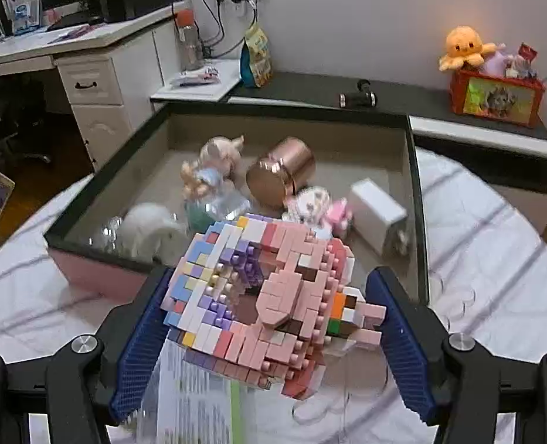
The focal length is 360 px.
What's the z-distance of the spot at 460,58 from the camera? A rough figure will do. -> Approximately 99 cm
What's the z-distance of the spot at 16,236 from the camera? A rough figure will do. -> Approximately 33 cm
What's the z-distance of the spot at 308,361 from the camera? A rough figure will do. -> Approximately 9 cm
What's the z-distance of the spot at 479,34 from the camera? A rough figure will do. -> Approximately 105 cm
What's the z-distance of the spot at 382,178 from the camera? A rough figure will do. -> Approximately 36 cm
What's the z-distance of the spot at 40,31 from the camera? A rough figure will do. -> Approximately 144 cm
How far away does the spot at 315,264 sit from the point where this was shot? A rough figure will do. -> Approximately 10 cm
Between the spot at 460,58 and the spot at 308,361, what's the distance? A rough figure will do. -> Approximately 123 cm
